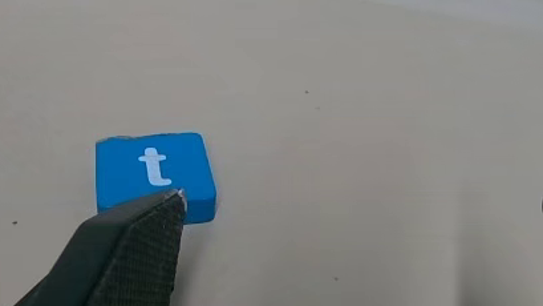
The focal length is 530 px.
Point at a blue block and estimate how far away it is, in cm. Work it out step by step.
Location: (136, 166)
Endpoints: (96, 178), (213, 178)
Apparent size = 213 - 96 = 117 px
True size ≈ 3.0 cm
Depth = focal length × true size / apparent size = 530 × 3.0 / 117 = 13.6 cm
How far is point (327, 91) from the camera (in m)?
0.209
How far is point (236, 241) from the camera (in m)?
0.139
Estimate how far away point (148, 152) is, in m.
0.147
